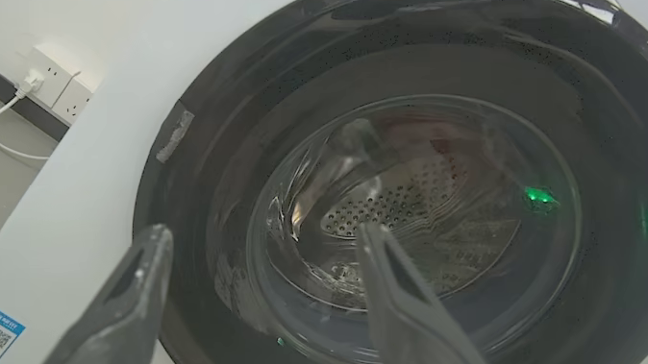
Q: Which sits further from the lens, the surface at column 524, row 57 or the wall socket @ column 57, row 84?
A: the wall socket @ column 57, row 84
Q: What is the distance between the camera and the surface at column 536, row 296, in cm?
A: about 48.5 cm
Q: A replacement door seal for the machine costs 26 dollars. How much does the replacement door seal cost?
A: The replacement door seal costs 26 dollars.
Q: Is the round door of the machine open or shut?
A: The round door looks shut.
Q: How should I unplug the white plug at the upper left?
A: Hold the plug by its body with dry hands and pull it straight out, rather than tugging on the cord.
Q: The surface at column 543, row 49 or the surface at column 237, row 302: which one is farther away from the camera?
A: the surface at column 237, row 302
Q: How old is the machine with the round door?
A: The photo doesn't show how old the machine is, so I can't tell.
Q: The surface at column 144, row 120 and the wall socket @ column 57, row 84: distance, in cm?
A: about 76.1 cm
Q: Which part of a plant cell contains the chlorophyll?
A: Chlorophyll is found in the chloroplasts.
